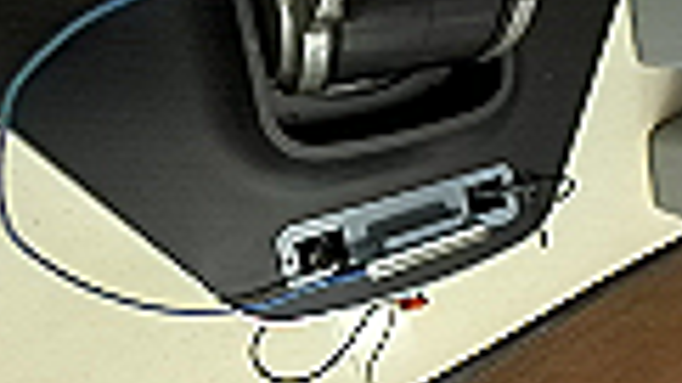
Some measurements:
the spot at pixel 391,53 or the spot at pixel 679,256 farther away: the spot at pixel 679,256
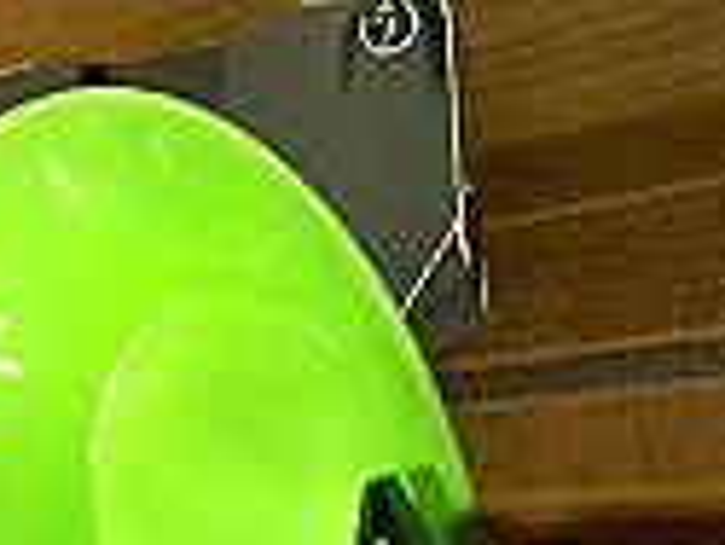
the spot at pixel 66,449 or the spot at pixel 379,49 farther away: the spot at pixel 379,49
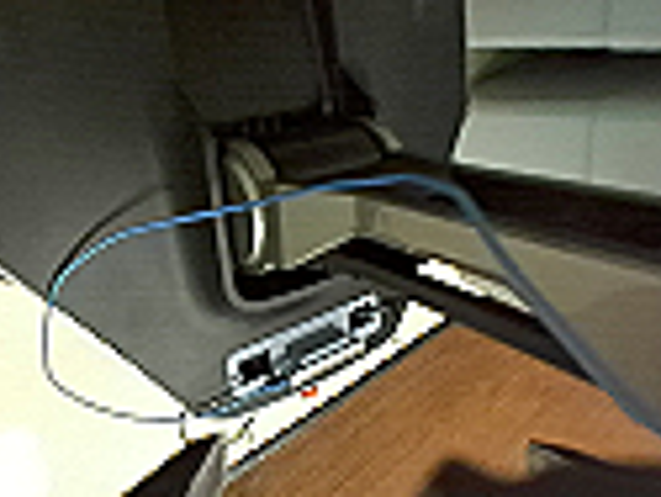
the spot at pixel 626,298 or the spot at pixel 499,235 farther away: the spot at pixel 499,235
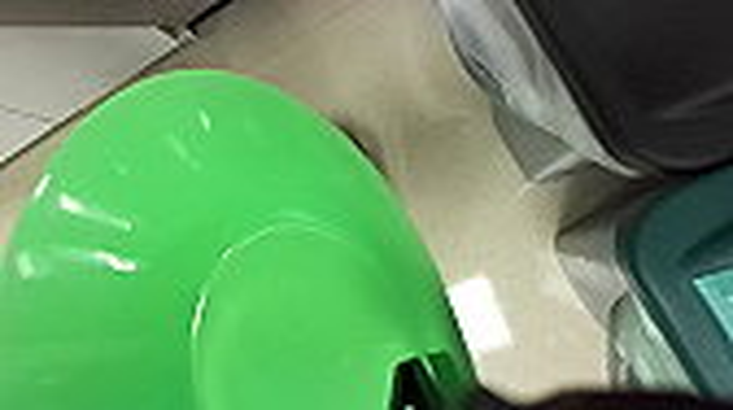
the spot at pixel 390,307 or the spot at pixel 543,246 farther away: the spot at pixel 543,246
